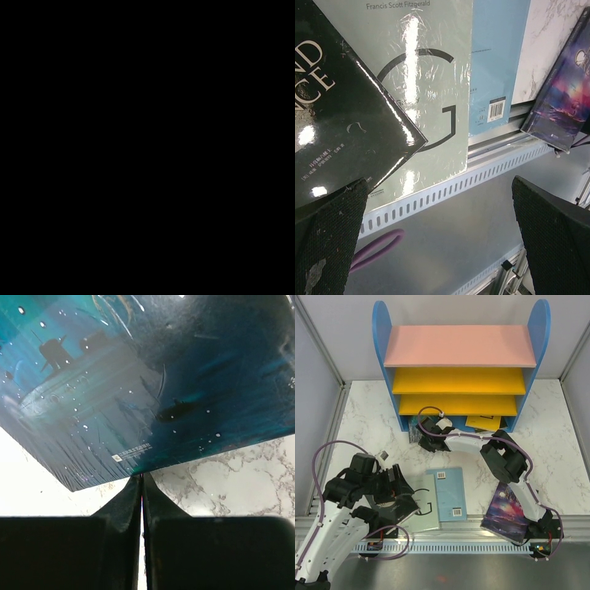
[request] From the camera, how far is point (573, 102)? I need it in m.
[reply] 0.438 meters
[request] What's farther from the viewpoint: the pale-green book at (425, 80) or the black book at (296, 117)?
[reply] The pale-green book
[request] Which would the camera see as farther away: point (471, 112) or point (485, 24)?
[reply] Point (471, 112)
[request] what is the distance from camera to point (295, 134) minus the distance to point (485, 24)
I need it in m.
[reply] -0.088 meters
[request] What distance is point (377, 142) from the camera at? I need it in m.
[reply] 0.208 meters
